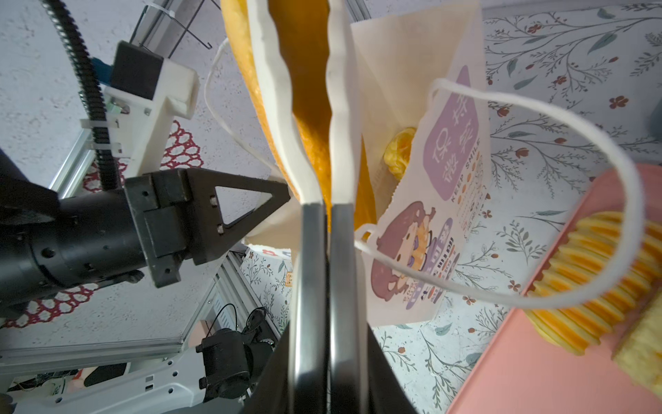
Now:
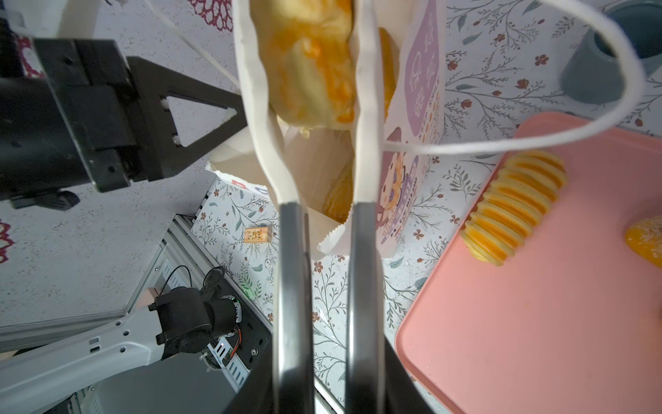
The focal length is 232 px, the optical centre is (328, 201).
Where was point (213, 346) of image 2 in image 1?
[251, 390]
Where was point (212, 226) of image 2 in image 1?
[258, 266]
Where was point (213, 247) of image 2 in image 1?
[258, 286]
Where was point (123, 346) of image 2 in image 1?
[171, 387]
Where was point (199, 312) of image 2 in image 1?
[239, 358]
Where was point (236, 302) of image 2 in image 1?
[274, 347]
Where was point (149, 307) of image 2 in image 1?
[196, 349]
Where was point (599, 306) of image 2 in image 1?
out of view
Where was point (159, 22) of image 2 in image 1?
[226, 93]
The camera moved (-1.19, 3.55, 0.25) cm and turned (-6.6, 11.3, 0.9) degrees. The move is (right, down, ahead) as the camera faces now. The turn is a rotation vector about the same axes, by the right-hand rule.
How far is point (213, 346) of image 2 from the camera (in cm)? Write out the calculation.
Match in image 1: (251, 390)
Lens distortion: small, but non-square pixels can throw off triangulation
Depth ~ 47.1 cm
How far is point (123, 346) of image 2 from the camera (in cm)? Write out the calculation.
Match in image 1: (171, 387)
Lens distortion: small, but non-square pixels can throw off triangulation
Depth ~ 29.1 cm
